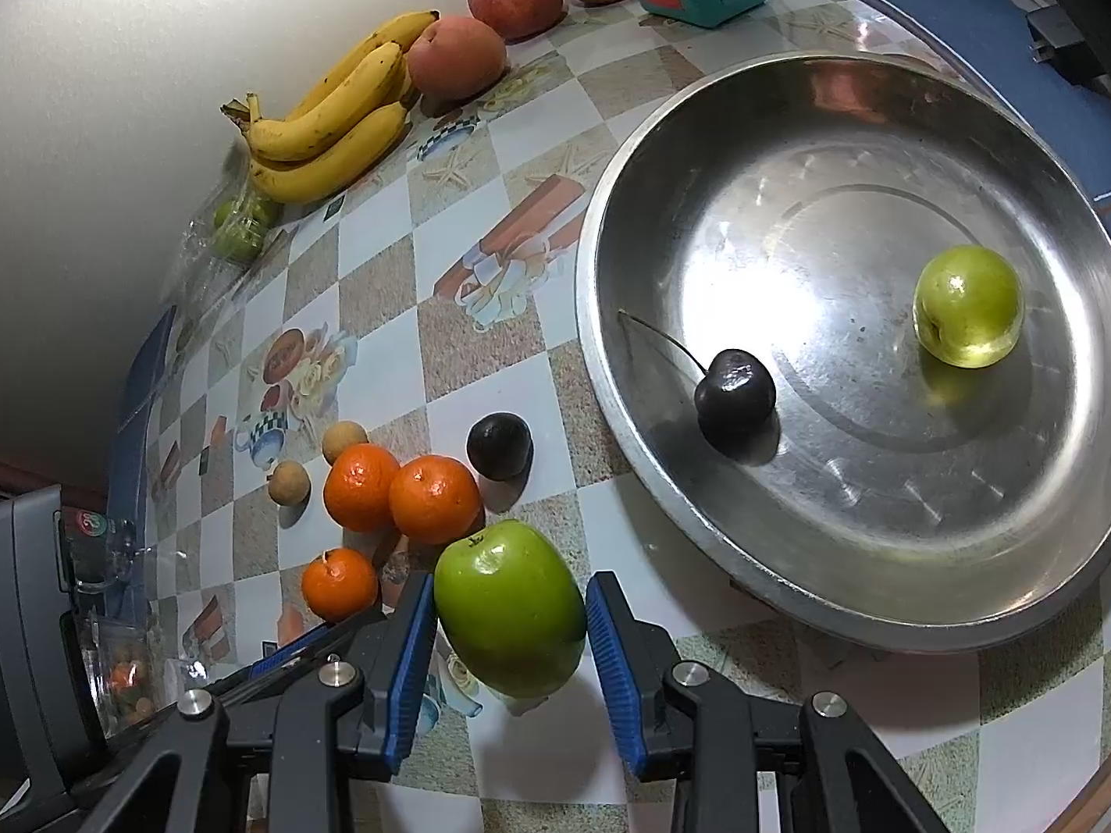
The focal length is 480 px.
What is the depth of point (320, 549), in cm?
25.3
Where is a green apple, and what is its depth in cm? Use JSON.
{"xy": [509, 615], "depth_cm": 10.5}
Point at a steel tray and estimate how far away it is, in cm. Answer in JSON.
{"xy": [665, 158], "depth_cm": 16.0}
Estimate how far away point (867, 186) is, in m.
0.132
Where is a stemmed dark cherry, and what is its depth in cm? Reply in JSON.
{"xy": [735, 393], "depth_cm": 13.7}
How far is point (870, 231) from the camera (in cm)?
13.2
